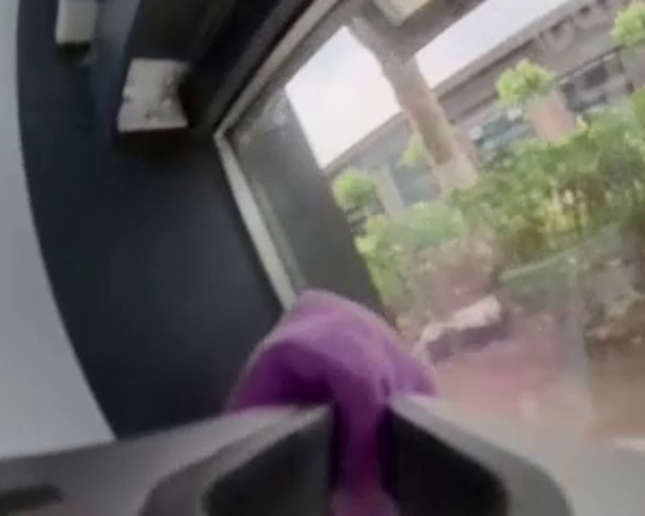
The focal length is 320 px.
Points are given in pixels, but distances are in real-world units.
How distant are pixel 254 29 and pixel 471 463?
0.192 m

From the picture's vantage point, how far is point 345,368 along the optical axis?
106 mm

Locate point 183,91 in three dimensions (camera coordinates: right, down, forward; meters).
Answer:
(-0.095, -0.111, 0.197)

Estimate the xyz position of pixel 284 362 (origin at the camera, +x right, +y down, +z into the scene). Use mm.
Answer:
(-14, 37, 114)

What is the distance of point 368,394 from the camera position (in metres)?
0.103

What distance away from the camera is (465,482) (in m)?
0.067

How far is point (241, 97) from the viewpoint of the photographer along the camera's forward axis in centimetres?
18.7

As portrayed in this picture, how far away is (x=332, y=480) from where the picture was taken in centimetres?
10.3

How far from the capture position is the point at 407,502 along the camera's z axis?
0.300 feet

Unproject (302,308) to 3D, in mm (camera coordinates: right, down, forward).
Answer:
(-8, 20, 131)

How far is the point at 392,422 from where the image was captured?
9.8 centimetres

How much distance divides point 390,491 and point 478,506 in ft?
0.153

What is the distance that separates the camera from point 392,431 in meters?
0.098

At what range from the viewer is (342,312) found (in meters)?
0.123
